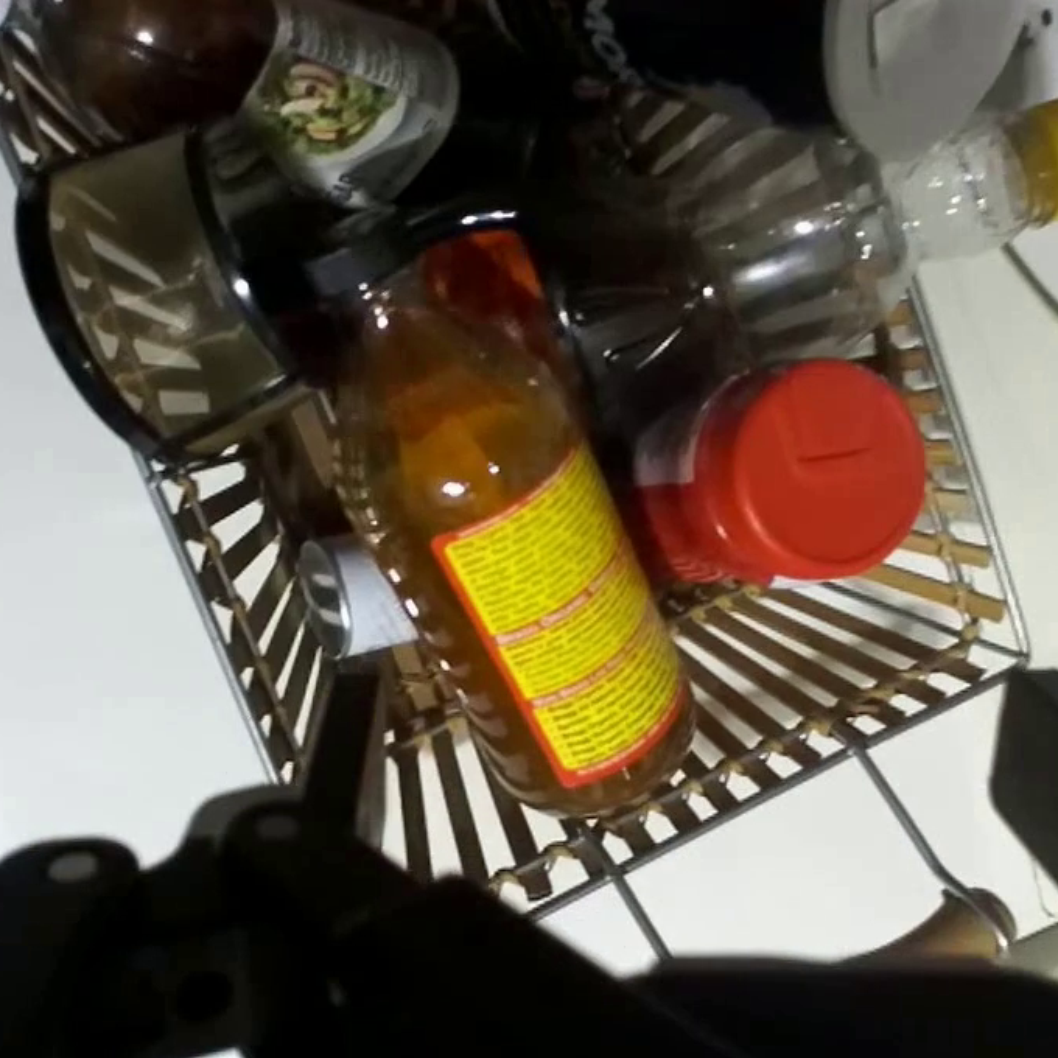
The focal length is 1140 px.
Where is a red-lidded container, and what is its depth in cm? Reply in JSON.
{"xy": [777, 464], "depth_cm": 31.8}
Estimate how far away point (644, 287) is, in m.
0.37
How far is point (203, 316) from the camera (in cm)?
28.6
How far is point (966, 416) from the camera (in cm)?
48.4
